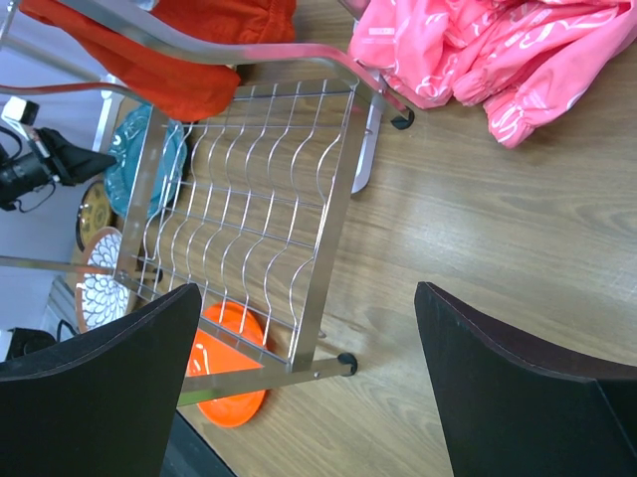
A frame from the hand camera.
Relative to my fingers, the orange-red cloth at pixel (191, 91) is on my left.
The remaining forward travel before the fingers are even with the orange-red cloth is 31.4 centimeters.
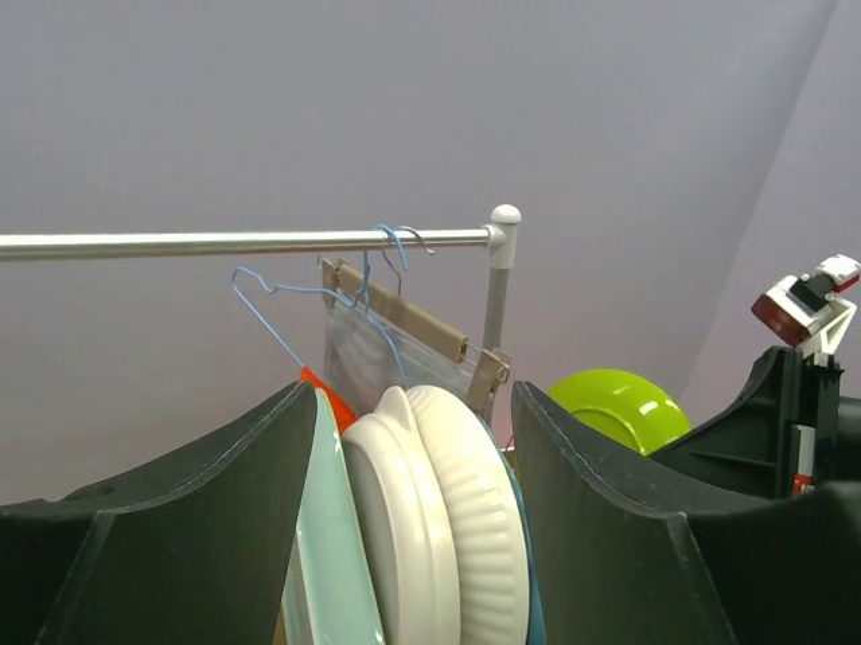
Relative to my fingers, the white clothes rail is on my right.
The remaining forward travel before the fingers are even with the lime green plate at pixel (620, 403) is 12.3 centimeters.
